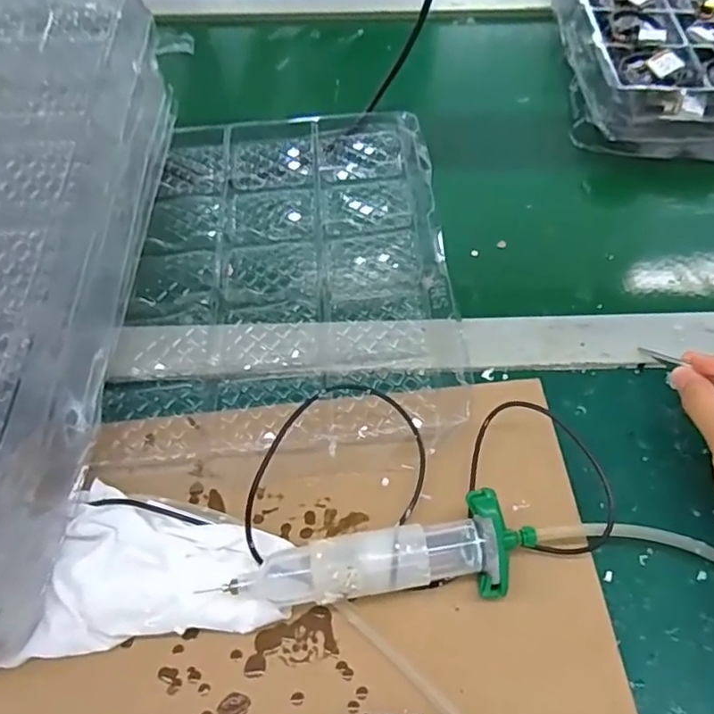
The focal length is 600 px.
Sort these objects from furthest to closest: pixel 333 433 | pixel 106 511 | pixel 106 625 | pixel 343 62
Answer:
1. pixel 343 62
2. pixel 333 433
3. pixel 106 511
4. pixel 106 625

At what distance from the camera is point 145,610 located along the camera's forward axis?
0.276 m

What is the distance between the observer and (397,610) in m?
0.286

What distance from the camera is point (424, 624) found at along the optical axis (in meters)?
0.282

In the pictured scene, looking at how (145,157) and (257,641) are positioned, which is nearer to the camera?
(257,641)

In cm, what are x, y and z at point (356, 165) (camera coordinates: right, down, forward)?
(0.1, -15.0, 48.9)

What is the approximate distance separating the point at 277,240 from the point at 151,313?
102 millimetres

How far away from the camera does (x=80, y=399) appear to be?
33.3cm

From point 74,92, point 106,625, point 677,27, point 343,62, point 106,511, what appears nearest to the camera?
point 106,625

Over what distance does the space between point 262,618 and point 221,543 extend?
1.74 inches

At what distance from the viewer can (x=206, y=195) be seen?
0.483 m

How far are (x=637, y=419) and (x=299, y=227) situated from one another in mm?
272

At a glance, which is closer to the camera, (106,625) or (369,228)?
(106,625)

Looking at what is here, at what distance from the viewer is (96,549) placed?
0.985ft

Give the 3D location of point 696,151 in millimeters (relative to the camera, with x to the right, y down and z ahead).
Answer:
(281, -169, 484)

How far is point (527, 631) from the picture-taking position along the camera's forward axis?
0.275 metres

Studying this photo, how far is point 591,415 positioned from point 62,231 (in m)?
0.323

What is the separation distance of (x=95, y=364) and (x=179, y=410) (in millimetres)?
51

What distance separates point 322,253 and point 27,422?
0.219 meters

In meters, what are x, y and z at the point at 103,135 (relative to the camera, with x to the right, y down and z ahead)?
(-0.154, -0.134, 0.395)

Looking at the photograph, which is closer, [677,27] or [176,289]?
[176,289]

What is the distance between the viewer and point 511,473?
0.324 meters

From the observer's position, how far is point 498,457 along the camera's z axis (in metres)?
0.328
